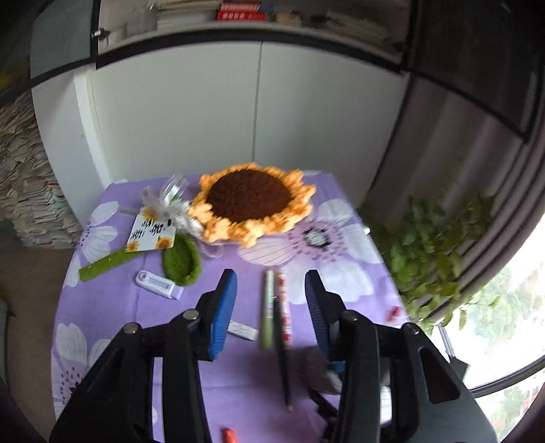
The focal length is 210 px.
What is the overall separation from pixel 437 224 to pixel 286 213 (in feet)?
1.71

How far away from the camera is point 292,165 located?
727 mm

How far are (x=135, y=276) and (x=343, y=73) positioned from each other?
72.9 cm

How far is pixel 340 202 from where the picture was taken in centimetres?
43.1

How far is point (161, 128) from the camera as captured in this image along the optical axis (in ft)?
1.71

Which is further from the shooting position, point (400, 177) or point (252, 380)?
point (400, 177)

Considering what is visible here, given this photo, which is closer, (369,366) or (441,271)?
(369,366)

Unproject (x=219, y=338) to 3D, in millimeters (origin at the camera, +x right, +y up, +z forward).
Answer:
(-23, -49, 77)

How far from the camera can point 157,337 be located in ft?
0.22

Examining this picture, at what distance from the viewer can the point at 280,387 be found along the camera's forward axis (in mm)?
190

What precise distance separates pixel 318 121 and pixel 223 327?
675mm

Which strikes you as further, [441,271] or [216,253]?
[441,271]

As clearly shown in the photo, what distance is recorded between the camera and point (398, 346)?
0.06 m

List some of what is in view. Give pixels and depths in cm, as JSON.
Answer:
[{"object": "correction tape", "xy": [158, 285], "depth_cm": 25.0}, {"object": "purple flowered tablecloth", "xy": [112, 306], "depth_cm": 22.1}, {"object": "eraser", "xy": [243, 330], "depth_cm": 23.0}]

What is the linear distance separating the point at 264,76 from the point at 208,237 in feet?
1.57

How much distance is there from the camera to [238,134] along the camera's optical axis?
60.2 cm

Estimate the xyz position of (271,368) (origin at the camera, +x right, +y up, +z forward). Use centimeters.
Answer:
(-0.2, -17.4, 20.7)

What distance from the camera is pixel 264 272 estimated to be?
303 millimetres
